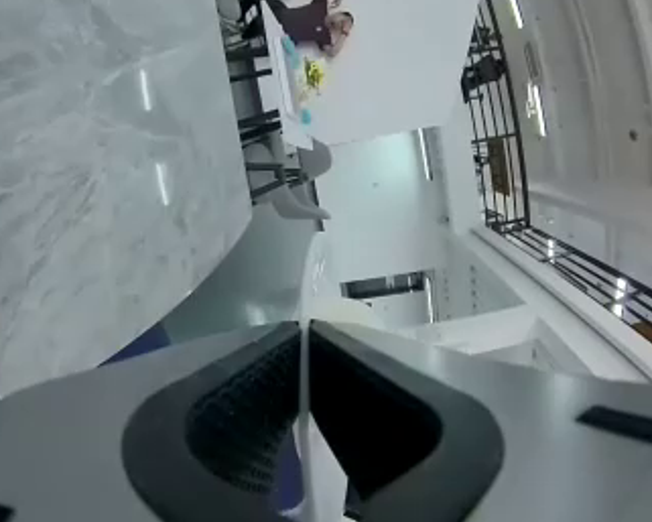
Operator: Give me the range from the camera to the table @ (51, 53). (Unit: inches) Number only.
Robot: 7.2
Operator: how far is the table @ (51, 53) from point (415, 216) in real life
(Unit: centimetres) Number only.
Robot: 537.4
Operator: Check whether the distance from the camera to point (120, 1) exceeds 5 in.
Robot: Yes.
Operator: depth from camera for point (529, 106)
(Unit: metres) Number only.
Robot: 4.845
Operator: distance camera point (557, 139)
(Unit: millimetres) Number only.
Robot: 4753
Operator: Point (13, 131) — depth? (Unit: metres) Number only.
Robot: 0.164
